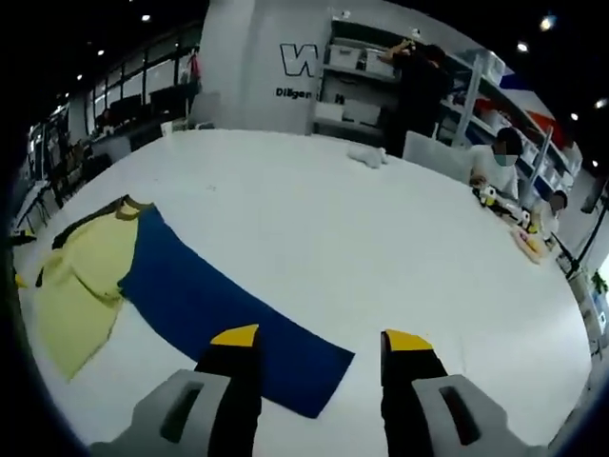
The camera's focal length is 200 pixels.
* **deeper object, point (316, 129) vs point (417, 349):** point (316, 129)
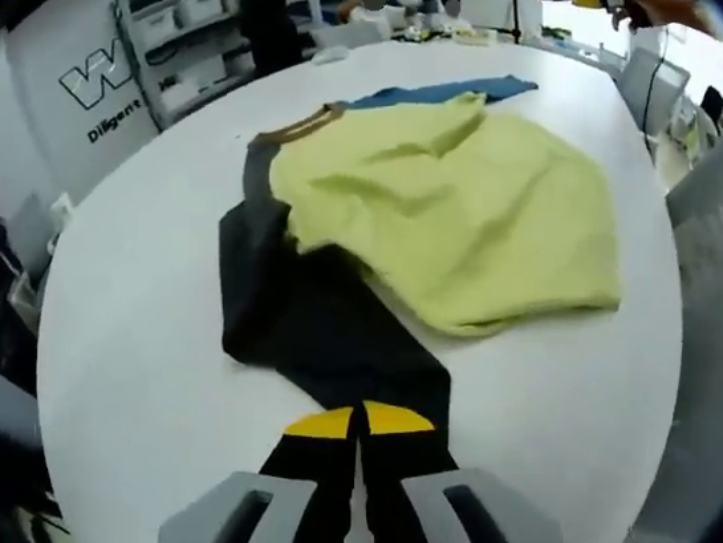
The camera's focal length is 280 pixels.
* **deeper object, point (165, 464) vs point (568, 186):** point (568, 186)
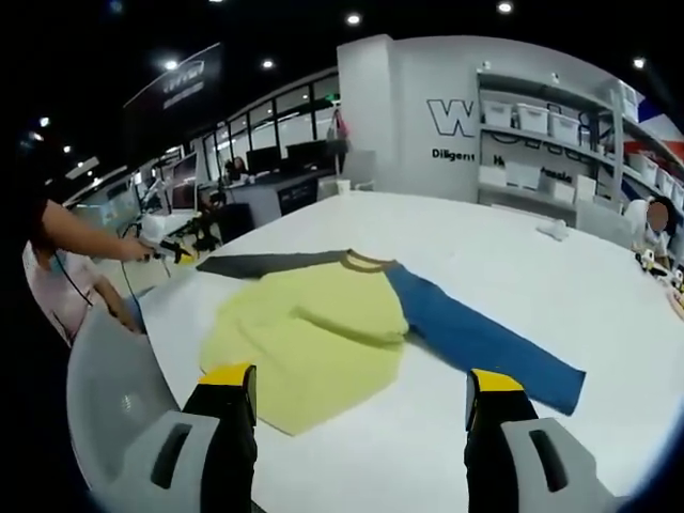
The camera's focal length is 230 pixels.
* **deeper object, point (428, 436) vs point (364, 361):** point (364, 361)
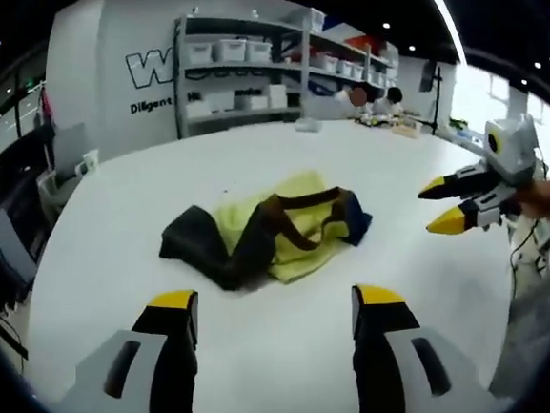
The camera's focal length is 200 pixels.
* **deeper object, point (420, 297) vs point (383, 165):** point (383, 165)
